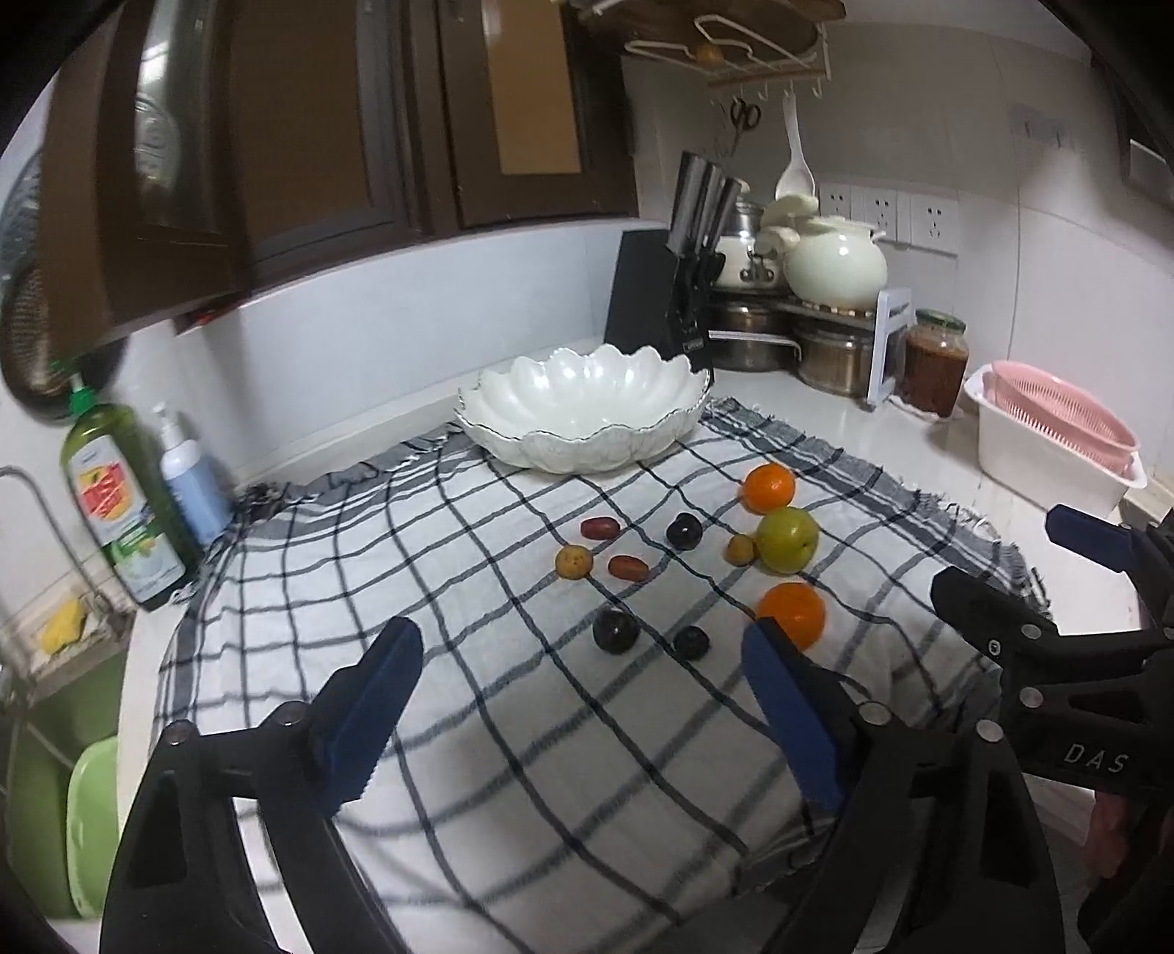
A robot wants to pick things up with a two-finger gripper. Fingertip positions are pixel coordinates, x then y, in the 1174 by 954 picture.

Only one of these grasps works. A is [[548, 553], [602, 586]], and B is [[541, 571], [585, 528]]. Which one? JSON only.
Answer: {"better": "A", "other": "slips"}

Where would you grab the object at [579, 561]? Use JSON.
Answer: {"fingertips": [[546, 550], [606, 589]]}

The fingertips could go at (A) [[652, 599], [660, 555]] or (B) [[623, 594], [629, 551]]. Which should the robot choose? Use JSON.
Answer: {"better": "B", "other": "slips"}

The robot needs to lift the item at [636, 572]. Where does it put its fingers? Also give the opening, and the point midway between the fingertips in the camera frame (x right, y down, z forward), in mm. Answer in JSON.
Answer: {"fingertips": [[620, 594], [636, 551]], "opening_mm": 47, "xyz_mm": [34, 53, 326]}

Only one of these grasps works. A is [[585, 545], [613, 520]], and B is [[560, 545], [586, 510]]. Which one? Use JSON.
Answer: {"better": "A", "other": "misses"}

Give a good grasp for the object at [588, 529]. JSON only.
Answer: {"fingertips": [[593, 552], [616, 514]]}

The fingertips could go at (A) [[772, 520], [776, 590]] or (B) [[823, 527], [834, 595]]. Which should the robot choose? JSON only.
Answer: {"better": "A", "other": "slips"}

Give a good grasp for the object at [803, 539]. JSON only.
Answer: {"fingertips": [[716, 553], [825, 549]]}

